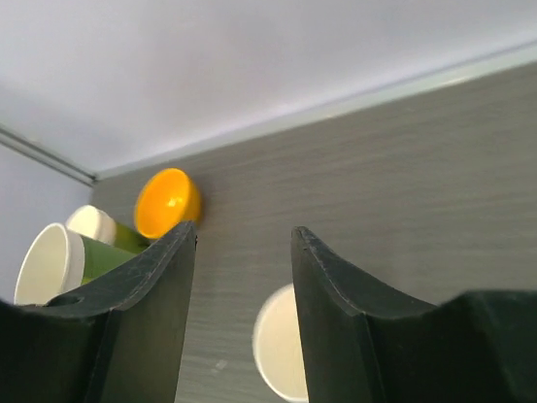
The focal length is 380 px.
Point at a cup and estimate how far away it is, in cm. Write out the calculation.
Location: (278, 352)
Endpoints: (270, 296), (283, 398)
Size in the image = √((283 − 270)² + (398 − 296)²) = 103 px
True size ≈ 7.9 cm
Distance = focal length × true size / size in the image = 380 × 7.9 / 103 = 29.1 cm
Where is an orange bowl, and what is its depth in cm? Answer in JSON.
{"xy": [170, 198], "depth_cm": 60.9}
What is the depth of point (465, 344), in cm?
3.8
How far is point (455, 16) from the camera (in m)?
0.402
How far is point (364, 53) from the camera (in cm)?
46.4
